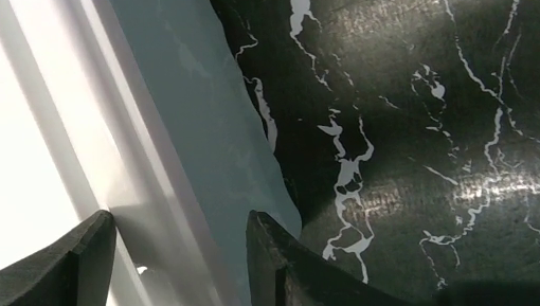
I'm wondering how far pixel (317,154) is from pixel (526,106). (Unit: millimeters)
104 millimeters.
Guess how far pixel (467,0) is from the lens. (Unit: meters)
0.232 meters.
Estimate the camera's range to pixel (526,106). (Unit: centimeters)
23.5 centimeters.
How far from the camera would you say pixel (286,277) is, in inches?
3.5 inches.
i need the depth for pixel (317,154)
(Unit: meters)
0.275 meters.
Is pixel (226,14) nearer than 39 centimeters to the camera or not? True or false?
True.
